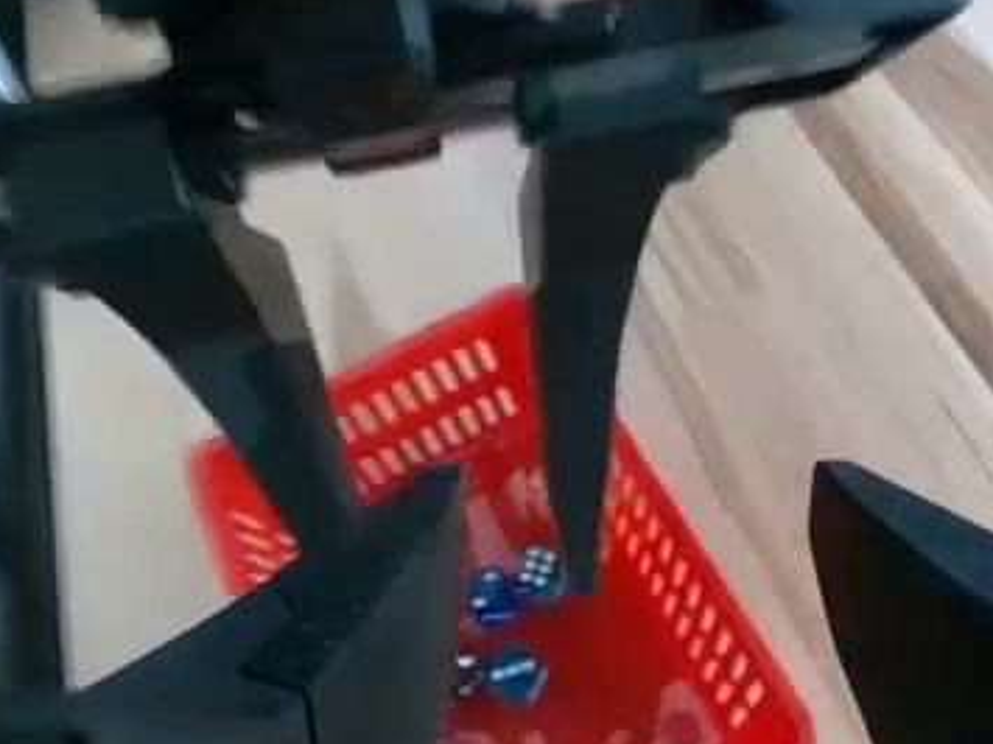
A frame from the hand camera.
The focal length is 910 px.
Which side of the frame, right or left, holds the basket near <664, 731>? Answer in JSON.
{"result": "right"}

If the hand sits mid-frame, which side of it, right or left, has less room to spare because of the basket near <664, 731>? Answer in JSON.
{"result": "right"}

